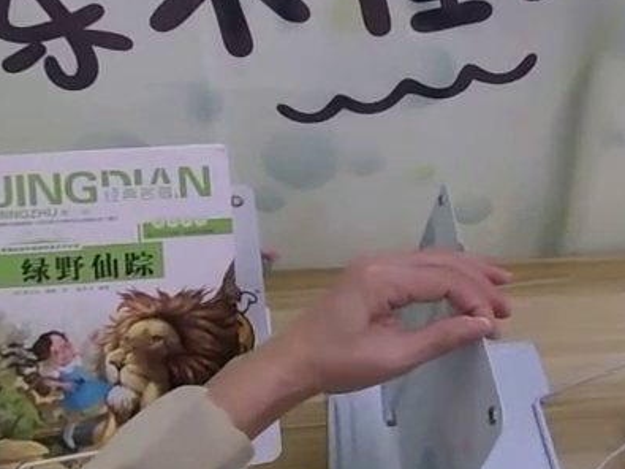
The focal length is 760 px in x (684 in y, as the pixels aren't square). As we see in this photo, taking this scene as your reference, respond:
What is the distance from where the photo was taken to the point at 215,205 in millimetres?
522

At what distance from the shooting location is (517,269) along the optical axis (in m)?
0.715

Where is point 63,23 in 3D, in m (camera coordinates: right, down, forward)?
(-0.173, -0.163, 0.536)

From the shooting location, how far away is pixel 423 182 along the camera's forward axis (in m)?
0.643

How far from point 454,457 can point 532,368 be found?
0.209 m

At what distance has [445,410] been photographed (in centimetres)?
44.2

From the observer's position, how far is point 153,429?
14.16 inches

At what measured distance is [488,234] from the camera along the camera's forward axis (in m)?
0.686

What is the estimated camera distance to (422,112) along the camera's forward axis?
58.5 centimetres

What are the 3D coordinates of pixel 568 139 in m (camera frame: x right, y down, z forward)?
(0.219, -0.088, 0.621)

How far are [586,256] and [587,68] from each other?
0.767 feet

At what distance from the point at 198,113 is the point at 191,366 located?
20.5 cm

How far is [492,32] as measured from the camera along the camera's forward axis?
0.531 meters

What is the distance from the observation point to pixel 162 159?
51.9cm

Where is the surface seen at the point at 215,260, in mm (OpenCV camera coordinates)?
(-64, 18, 529)
